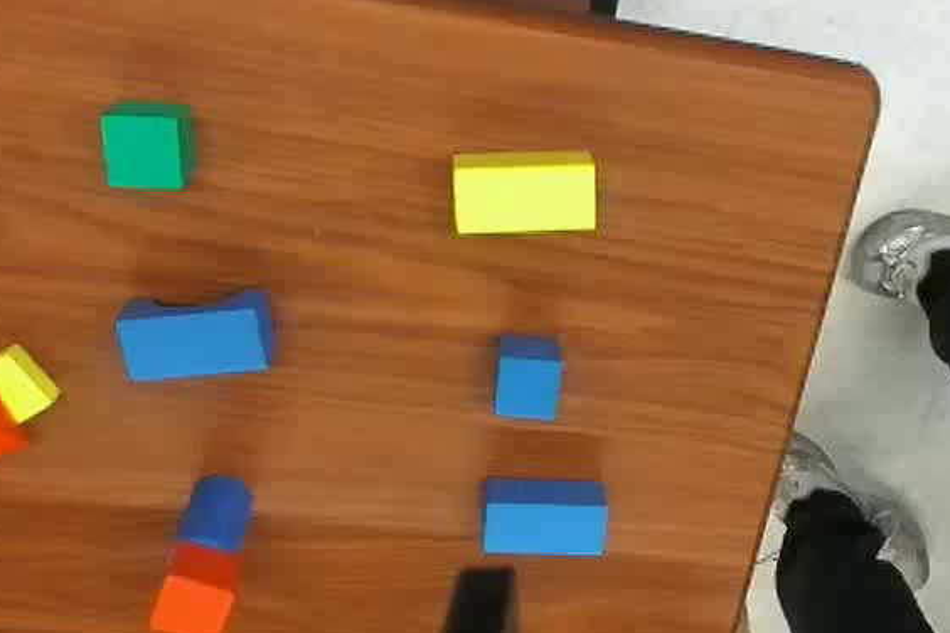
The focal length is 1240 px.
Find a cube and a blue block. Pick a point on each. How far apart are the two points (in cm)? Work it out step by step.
Cube: at (150, 154), depth ≈ 49.5 cm
Blue block: at (548, 515), depth ≈ 59.2 cm
Difference in the image plane ≈ 21.2 cm
Depth difference = 59.2 - 49.5 = 9.7 cm
Distance = √(difference in the image plane² + depth difference²) = √(21.2² + 9.7²) = 23.3 cm
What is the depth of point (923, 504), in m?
1.499
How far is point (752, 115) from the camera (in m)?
0.542
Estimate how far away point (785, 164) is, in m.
0.554
